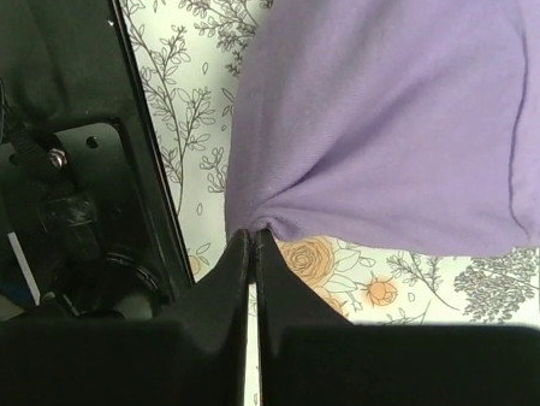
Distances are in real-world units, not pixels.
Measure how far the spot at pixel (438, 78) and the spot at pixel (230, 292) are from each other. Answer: Best guess: 19.7 centimetres.
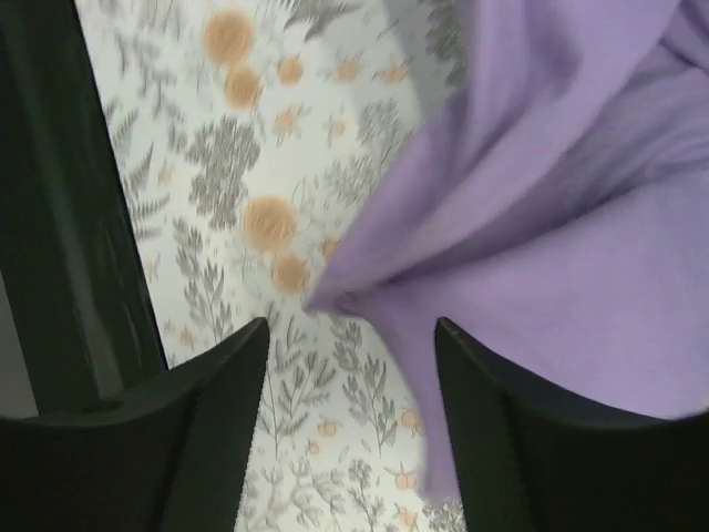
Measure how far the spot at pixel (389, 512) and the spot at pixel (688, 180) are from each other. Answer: Best guess: 30.5 centimetres.
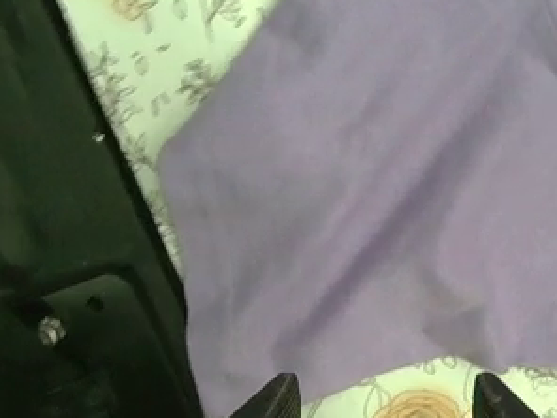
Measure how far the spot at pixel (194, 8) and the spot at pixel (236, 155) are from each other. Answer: Best guess: 5.1 centimetres.
